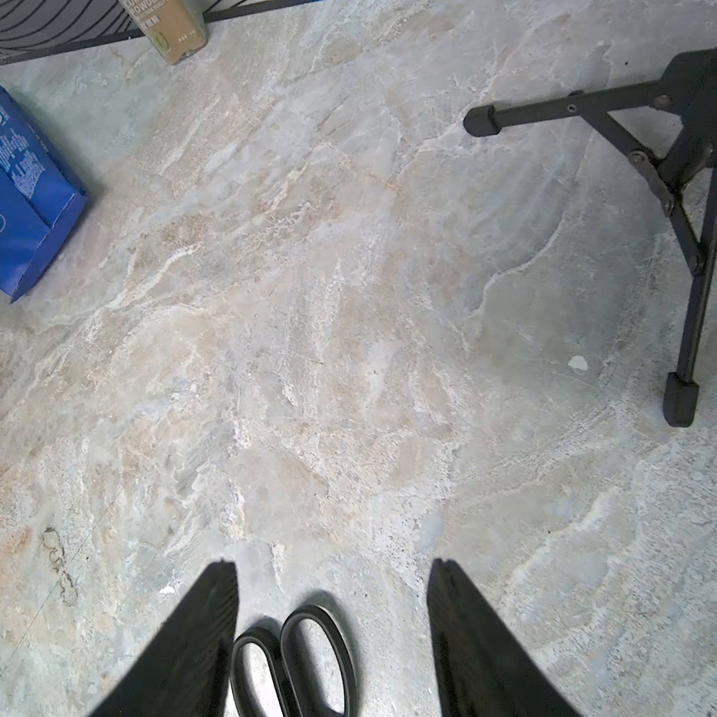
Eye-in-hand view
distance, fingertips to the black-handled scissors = 7 in
